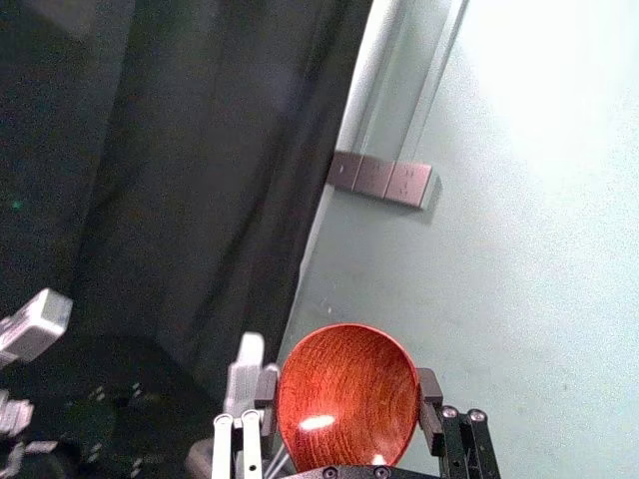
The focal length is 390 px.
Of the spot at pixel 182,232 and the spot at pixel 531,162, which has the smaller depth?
The spot at pixel 531,162
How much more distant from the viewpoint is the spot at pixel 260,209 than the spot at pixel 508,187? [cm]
18.8 centimeters
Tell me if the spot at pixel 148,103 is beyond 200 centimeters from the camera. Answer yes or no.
No
